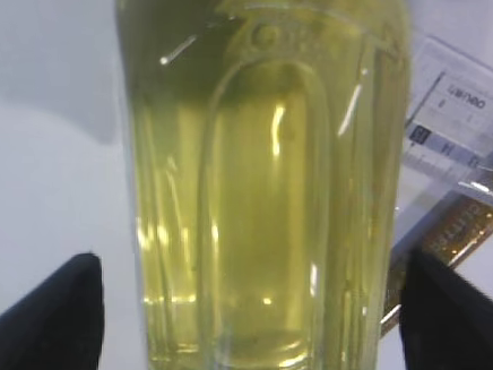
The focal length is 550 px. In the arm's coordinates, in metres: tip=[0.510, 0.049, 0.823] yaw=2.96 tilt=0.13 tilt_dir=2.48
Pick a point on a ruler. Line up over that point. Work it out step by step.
Ruler: pixel (467, 117)
Spot straight below the gripper: (229, 167)
Gap right in the image ≈ 0.070 m
Gap up in the image ≈ 0.018 m
Image right, in the arm's axes = (cos(yaw), sin(yaw)) = (cos(2.96), sin(2.96)) = (-0.984, 0.181)
Image up, in the arm's axes = (-sin(yaw), cos(yaw)) = (-0.181, -0.984)
Move = gap right × image right + gap up × image up = 0.070 × (-0.984, 0.181) + 0.018 × (-0.181, -0.984) = (-0.072, -0.005) m
Target = tip + move = (0.510, 0.049) + (-0.072, -0.005) = (0.438, 0.044) m
Distance to move = √((-0.072)² + (-0.005)²) = 0.072 m
Lined up to begin with (within 0.02 m)? 0.072 ≥ 0.02, so no
